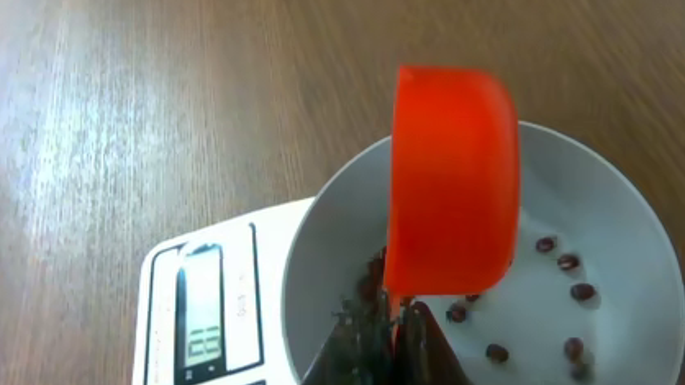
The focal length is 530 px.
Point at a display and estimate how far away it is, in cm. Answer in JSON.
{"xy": [200, 262], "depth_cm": 25.2}
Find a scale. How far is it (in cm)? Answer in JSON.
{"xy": [215, 382], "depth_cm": 21.9}
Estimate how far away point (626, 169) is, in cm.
27.1
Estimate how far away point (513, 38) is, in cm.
33.5
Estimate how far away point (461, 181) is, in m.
0.094
